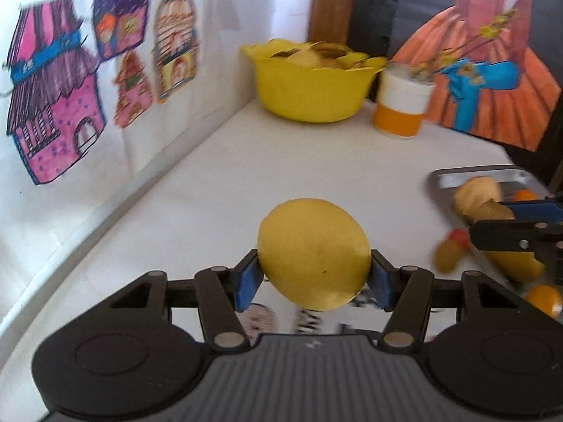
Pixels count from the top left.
[INFO] object width the yellow pear-like fruit at (314, 254): 6 centimetres
[INFO] range to the small orange at (544, 298): 16 centimetres
[INFO] distance from camera to the brown fruit at (448, 252): 21 centimetres
[INFO] depth at the yellow pear-like fruit at (314, 254): 12 centimetres
